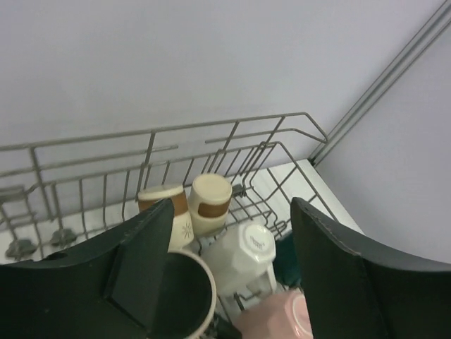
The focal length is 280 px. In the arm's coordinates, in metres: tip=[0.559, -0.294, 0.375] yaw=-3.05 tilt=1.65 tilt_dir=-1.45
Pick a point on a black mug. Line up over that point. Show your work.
Black mug: pixel (176, 296)
Going straight down, the gripper lands at: (163, 316)
Gap right in the picture ≈ 0.011 m
Gap up in the picture ≈ 0.020 m
Picture right, in the arm's axes = (cos(yaw), sin(yaw)) = (cos(-3.05), sin(-3.05)) = (-0.996, -0.091)
Picture up, in the arm's axes = (-sin(yaw), cos(yaw)) = (0.091, -0.996)
Move = gap right × picture right + gap up × picture up = 0.011 × (-0.996, -0.091) + 0.020 × (0.091, -0.996) = (-0.009, -0.021) m
Target = tip + move = (0.559, -0.294) + (-0.009, -0.021) = (0.550, -0.315) m
Distance to move = √((-0.009)² + (-0.021)²) = 0.023 m
Already lined up (within 0.02 m)? 0.023 ≥ 0.02, so no
